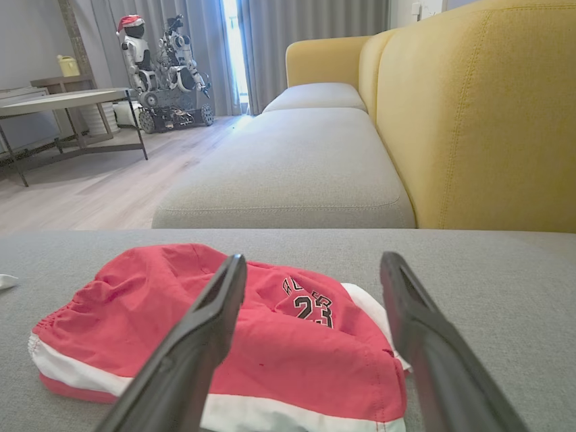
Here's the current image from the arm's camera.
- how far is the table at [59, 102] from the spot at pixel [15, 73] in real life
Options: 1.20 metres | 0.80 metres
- 1.20 metres
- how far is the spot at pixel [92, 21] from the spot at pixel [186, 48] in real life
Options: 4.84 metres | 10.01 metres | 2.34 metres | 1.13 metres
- 1.13 metres
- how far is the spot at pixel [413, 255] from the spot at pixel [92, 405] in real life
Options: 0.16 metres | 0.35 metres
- 0.35 metres
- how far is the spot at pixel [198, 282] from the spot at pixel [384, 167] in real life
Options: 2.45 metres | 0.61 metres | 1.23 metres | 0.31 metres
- 0.61 metres
